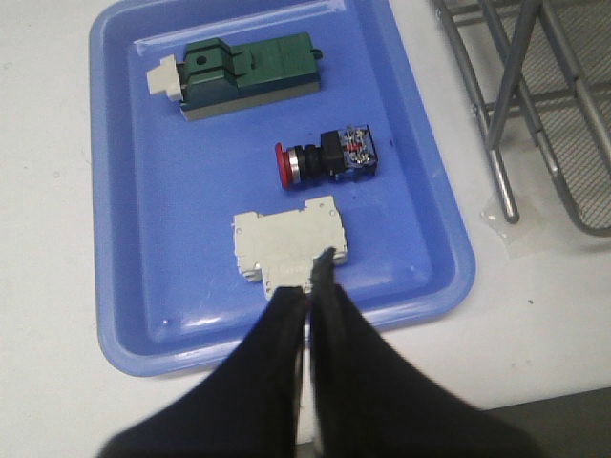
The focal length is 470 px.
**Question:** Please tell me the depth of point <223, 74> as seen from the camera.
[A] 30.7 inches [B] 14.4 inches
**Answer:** [B]

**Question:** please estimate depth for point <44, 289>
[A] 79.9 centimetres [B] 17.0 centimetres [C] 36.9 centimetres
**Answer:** [C]

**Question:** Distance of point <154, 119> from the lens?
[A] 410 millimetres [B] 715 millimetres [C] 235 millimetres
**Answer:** [A]

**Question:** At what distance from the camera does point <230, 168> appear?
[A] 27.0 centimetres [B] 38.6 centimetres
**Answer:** [B]

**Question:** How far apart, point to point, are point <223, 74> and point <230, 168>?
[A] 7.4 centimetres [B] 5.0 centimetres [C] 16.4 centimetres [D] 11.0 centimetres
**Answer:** [A]

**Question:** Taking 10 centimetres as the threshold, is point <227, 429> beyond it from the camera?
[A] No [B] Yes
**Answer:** [A]

